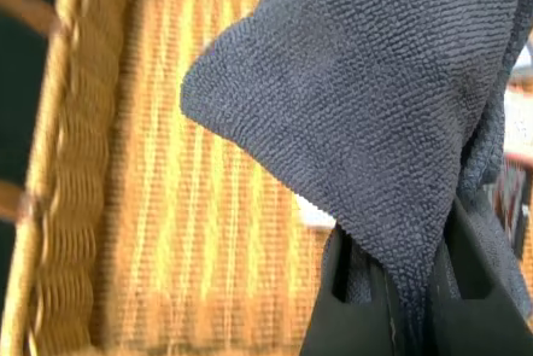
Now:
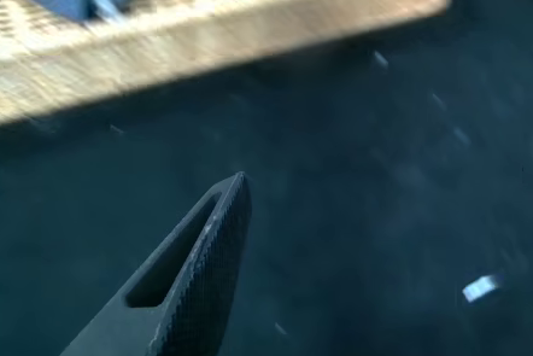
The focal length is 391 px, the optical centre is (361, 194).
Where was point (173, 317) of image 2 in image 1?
on the gripper
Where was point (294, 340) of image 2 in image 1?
out of view
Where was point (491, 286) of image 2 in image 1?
out of view
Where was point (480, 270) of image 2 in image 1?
out of view
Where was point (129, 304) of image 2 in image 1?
on the gripper
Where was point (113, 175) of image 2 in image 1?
out of view
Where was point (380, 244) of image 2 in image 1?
out of view
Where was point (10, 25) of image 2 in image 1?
[198, 276]
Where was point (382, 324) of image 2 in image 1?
out of view
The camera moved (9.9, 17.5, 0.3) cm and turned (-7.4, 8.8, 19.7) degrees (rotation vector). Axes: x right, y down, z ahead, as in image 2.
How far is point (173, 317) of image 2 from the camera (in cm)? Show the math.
Match in image 1: it moves with the camera, so can't triangulate
Depth by eye ≈ 7.3 cm
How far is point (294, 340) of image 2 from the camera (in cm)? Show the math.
Match in image 1: out of view, so can't triangulate
Depth by eye ≈ 26.6 cm
